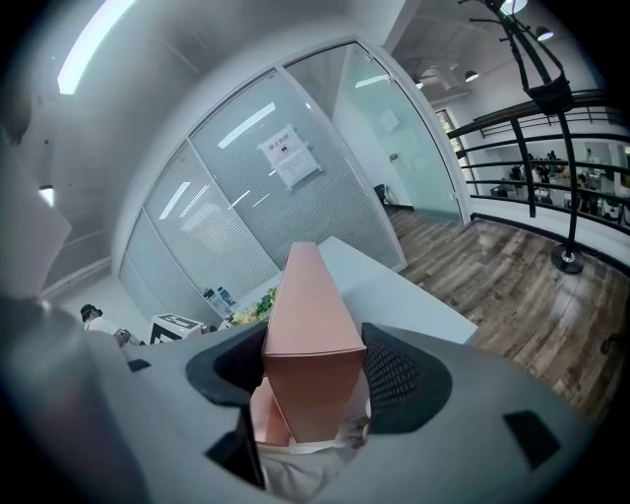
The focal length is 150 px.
Depth check: which is nearer the camera, the surface at (255, 261) or the surface at (274, 192)?
A: the surface at (274, 192)
B: the surface at (255, 261)
Answer: A
In terms of depth, which comes first from the camera: the surface at (392, 287) or the surface at (441, 242)?
A: the surface at (392, 287)
B: the surface at (441, 242)
Answer: A
Compute the depth of the surface at (357, 124) in camera coordinates.
A: 11.5 feet
B: 6.7 feet
Answer: B
What's the as-the-crow-flies distance from the surface at (186, 193) to the surface at (285, 177)?
A: 3.6 feet
B: 14.8 feet
C: 9.3 feet
D: 5.8 feet
Answer: A
Find the distance between the surface at (186, 193) and the camera.
A: 4.0 feet
B: 2.4 feet
Answer: A
What's the camera depth reading for the surface at (285, 177)?
A: 3.9 feet
B: 1.9 feet
Answer: A
